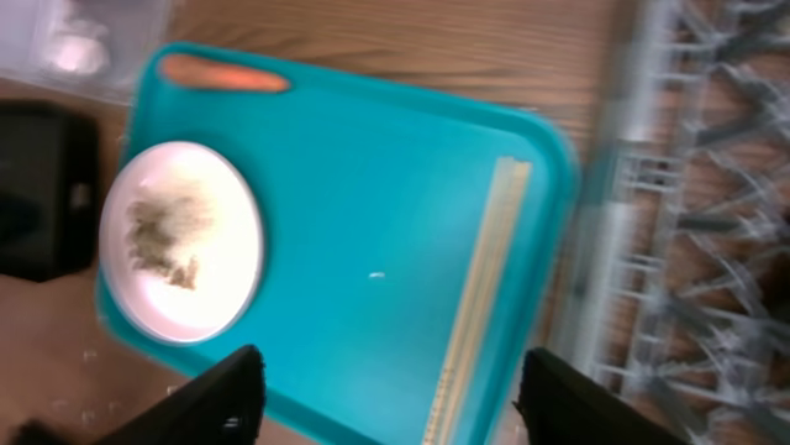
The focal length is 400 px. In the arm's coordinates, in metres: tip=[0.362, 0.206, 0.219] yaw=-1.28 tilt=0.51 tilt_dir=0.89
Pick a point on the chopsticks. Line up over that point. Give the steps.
Chopsticks: pixel (483, 297)
Going straight down, the gripper lands at: (479, 262)
Error right in the image: about 0.004 m
Error up in the image: about -0.026 m
Image right, in the arm's axes = (cos(yaw), sin(yaw)) = (cos(-1.28), sin(-1.28)) = (0.287, -0.958)
Image up, in the arm's axes = (-sin(yaw), cos(yaw)) = (0.958, 0.287)
Move = error right * image right + error up * image up = 0.004 * (0.287, -0.958) + (-0.026) * (0.958, 0.287) = (-0.024, -0.011) m
Goal = tip + move = (0.362, 0.206) + (-0.024, -0.011) = (0.338, 0.195) m
Distance to move = sqrt((-0.024)^2 + (-0.011)^2) = 0.026 m
Lined up before moving (within 0.02 m)? 0.026 >= 0.02, so no
